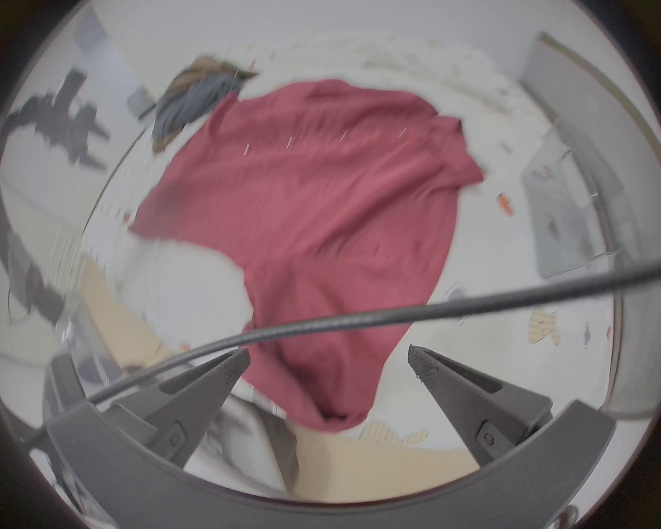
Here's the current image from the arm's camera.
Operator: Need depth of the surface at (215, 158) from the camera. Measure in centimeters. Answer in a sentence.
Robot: The surface at (215, 158) has a depth from the camera of 29.3 cm.
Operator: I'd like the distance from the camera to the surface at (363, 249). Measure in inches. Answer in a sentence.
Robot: The surface at (363, 249) lies at roughly 7.6 in from the camera.
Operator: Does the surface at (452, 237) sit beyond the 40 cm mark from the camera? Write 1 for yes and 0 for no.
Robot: 0
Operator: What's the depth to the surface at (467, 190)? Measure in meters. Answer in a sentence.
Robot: The surface at (467, 190) is at a depth of 0.208 m.
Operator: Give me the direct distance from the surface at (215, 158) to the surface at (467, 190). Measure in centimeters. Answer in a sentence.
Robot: The vector from the surface at (215, 158) to the surface at (467, 190) has a length of 45.5 cm.
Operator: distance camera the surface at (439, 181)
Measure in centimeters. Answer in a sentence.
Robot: The estimated depth of the surface at (439, 181) from the camera is 20.0 cm.
